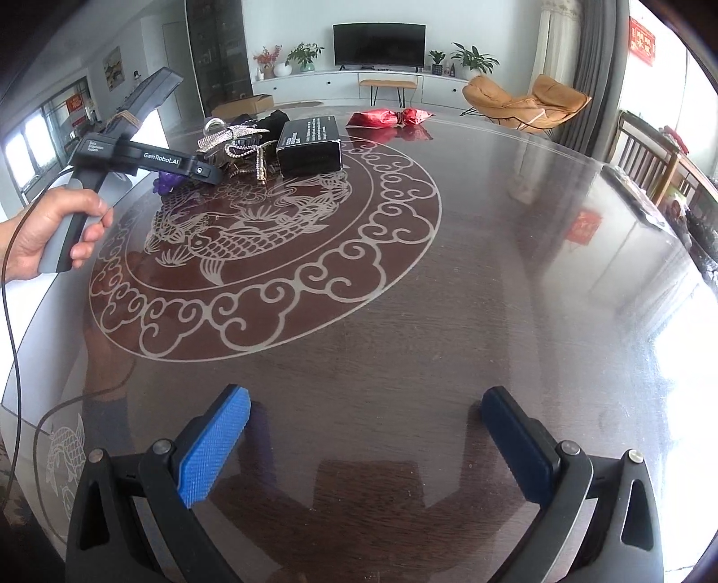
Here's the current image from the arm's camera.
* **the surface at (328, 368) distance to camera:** 121 mm.
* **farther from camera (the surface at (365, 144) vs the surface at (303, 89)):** The surface at (303, 89).
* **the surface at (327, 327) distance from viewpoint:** 135 mm.
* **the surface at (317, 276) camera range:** 155 mm.
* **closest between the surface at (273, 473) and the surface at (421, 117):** The surface at (273, 473).
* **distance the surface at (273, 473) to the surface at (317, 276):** 106 mm.
